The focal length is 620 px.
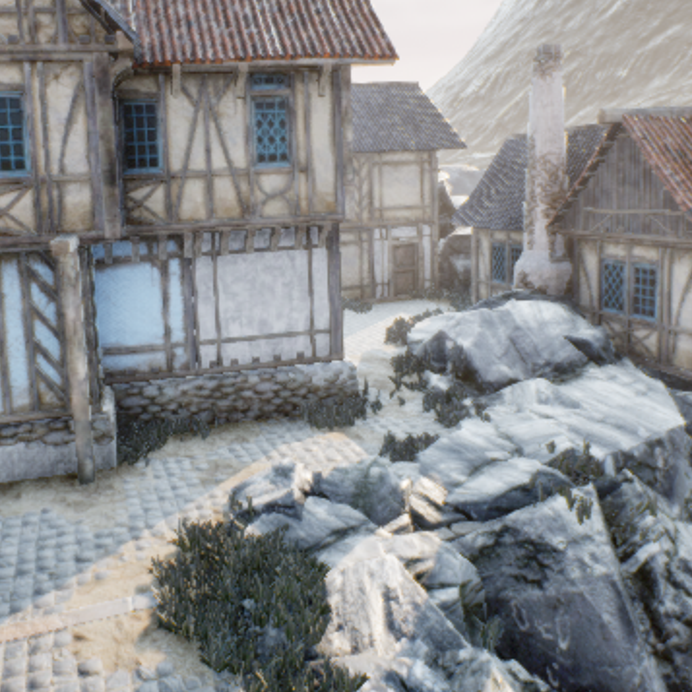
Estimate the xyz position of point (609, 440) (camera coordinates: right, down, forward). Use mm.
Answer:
(4232, 1445, 11500)

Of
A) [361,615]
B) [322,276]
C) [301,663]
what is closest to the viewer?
[301,663]

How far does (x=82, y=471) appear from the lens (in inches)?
397

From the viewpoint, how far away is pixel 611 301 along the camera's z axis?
1695 cm

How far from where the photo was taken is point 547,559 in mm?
8673

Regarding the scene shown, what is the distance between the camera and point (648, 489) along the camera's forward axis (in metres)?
11.5

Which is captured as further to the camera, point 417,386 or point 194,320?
point 417,386

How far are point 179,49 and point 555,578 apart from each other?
9759mm

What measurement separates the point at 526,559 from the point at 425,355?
813cm

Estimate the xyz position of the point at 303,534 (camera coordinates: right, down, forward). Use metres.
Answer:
(-0.62, 2.34, 8.42)

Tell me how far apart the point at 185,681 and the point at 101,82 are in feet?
26.8

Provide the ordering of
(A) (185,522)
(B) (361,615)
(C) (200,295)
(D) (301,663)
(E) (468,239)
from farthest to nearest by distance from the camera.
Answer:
(E) (468,239) > (C) (200,295) > (A) (185,522) > (B) (361,615) > (D) (301,663)

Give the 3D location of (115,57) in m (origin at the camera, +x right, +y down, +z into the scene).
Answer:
(-3.80, -4.77, 9.24)

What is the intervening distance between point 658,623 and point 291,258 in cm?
792

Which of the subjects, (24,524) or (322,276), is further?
(322,276)

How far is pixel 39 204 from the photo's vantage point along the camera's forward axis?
9079mm

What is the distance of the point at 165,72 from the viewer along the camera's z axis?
33.7 feet

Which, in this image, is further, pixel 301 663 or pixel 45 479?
pixel 45 479

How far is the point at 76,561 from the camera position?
8166 mm

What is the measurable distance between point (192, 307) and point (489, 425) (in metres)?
5.98

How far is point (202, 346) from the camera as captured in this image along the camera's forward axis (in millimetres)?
12383

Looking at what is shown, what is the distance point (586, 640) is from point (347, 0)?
11223 mm

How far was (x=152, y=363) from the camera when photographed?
12.1 m
